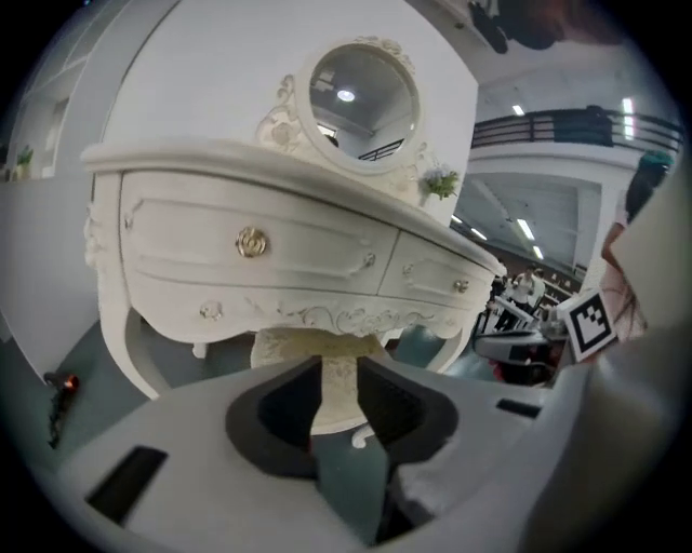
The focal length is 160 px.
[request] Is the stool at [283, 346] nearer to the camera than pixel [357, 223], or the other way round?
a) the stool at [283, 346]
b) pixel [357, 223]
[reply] b
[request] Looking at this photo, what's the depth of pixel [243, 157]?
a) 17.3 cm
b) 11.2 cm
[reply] b
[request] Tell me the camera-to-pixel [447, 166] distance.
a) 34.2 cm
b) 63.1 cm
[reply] b
